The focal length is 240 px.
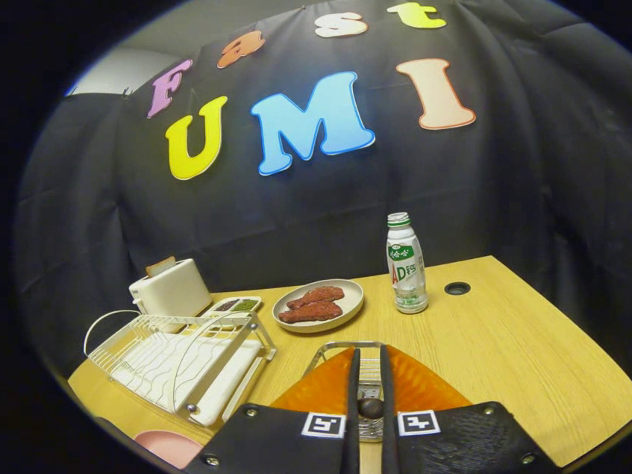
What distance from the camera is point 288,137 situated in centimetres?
65.6

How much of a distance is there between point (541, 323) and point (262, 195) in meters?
0.747

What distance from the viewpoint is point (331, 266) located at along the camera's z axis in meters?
0.688

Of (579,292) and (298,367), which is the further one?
(579,292)

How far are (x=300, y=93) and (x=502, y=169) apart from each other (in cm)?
63.4

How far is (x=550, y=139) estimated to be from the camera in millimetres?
376

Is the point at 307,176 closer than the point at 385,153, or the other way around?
the point at 385,153

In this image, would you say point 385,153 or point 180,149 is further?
point 180,149

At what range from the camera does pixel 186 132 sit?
2.457ft

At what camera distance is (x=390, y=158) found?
580 millimetres

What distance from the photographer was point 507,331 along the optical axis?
0.249 m

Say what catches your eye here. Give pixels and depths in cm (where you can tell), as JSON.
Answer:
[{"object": "pale dish", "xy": [354, 295]}, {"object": "white toaster", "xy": [170, 289], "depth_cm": 55.2}, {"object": "pink plate", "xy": [166, 446]}, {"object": "dish rack", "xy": [175, 355]}, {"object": "white bottle", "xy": [406, 265], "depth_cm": 37.2}, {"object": "small two-part tray", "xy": [236, 303], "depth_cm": 63.6}]

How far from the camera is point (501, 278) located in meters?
0.409

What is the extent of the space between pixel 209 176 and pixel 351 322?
2.222ft

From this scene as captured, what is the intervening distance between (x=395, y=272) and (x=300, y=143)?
489mm

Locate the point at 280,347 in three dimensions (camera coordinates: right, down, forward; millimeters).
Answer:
(-73, 221, 394)

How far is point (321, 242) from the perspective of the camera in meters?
0.683

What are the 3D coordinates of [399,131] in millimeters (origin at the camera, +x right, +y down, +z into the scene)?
(200, -321, 558)
